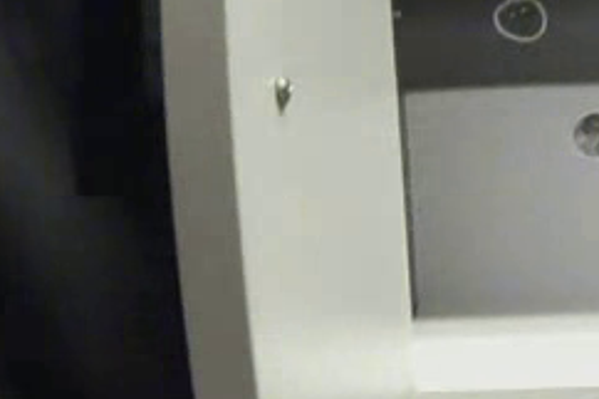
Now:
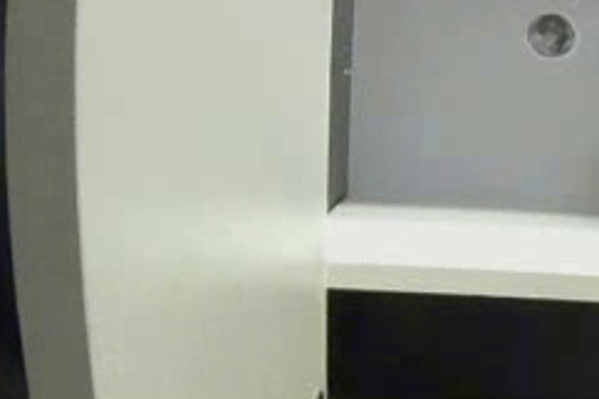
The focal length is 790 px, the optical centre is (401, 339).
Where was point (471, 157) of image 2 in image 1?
[532, 259]
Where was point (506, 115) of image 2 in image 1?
[561, 219]
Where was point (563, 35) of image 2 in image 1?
out of view
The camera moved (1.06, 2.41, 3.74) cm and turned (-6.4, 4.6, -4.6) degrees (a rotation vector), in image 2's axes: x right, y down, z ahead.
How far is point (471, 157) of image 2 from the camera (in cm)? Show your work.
Same point in image 1: (532, 259)
Lens distortion: too large to triangulate
Depth by eye ≈ 63.2 cm
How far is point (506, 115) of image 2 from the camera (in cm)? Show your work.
Same point in image 1: (561, 219)
Lens distortion: too large to triangulate
Depth by eye ≈ 62.1 cm
